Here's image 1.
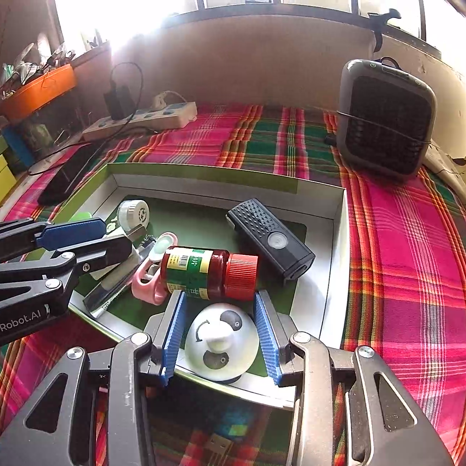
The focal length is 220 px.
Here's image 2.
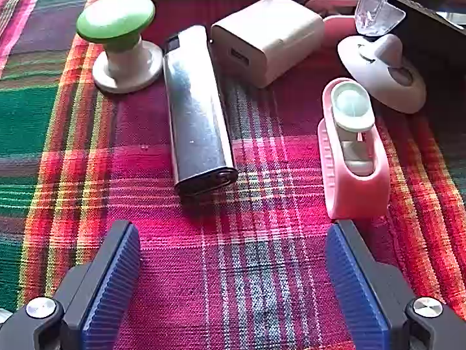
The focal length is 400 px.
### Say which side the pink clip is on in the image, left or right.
right

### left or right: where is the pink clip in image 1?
left

